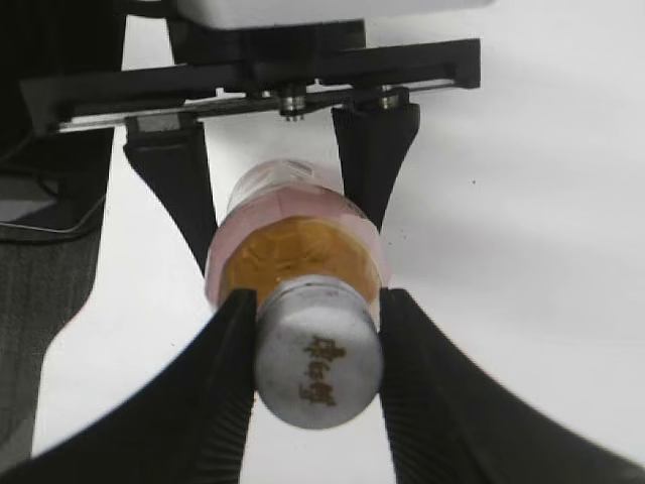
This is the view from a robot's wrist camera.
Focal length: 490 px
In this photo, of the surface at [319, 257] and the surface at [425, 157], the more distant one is the surface at [425, 157].
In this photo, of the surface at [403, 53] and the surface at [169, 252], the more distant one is the surface at [169, 252].
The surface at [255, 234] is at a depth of 14 cm.
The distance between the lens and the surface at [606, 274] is 35 cm.
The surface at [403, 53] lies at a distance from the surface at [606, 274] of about 26 cm.
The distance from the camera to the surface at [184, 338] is 32 cm.
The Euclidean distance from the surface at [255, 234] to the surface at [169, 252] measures 19 cm.
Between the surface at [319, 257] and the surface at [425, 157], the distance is 20 cm.
